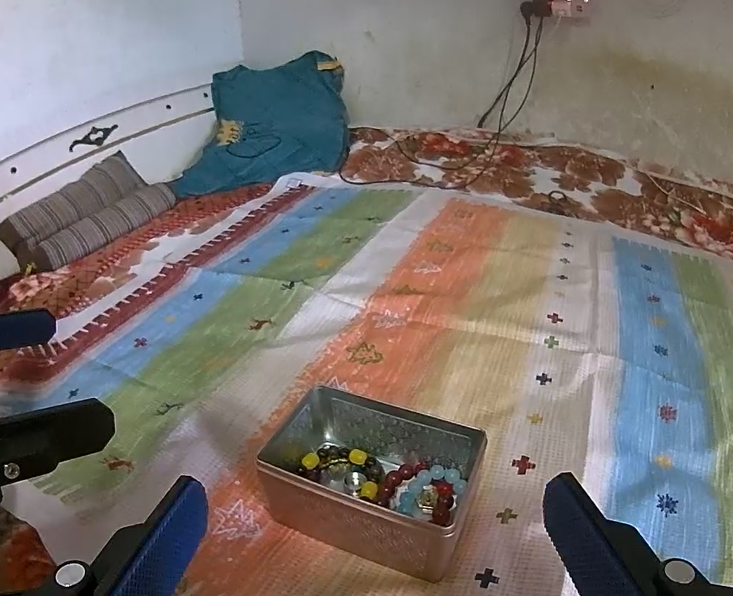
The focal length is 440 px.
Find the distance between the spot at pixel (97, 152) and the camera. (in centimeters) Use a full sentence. The camera sees the spot at pixel (97, 152) at a depth of 94 cm.
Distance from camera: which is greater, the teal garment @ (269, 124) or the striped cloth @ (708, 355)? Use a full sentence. Comparing the striped cloth @ (708, 355) and the teal garment @ (269, 124), the more distant object is the teal garment.
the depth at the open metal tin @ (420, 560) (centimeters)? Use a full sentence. The distance between the lens and the open metal tin @ (420, 560) is 24 cm.
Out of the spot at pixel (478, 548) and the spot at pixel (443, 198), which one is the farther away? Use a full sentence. Measured from the camera, the farther of the spot at pixel (478, 548) and the spot at pixel (443, 198) is the spot at pixel (443, 198).
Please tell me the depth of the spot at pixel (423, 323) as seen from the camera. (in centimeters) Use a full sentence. The spot at pixel (423, 323) appears at a camera distance of 52 cm.
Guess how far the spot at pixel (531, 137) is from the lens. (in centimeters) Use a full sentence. The estimated depth of the spot at pixel (531, 137) from the camera is 104 cm.
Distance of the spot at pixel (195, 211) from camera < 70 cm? no
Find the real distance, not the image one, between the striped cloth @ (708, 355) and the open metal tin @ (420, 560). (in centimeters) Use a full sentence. The distance from the striped cloth @ (708, 355) to the open metal tin @ (420, 560) is 46 cm.
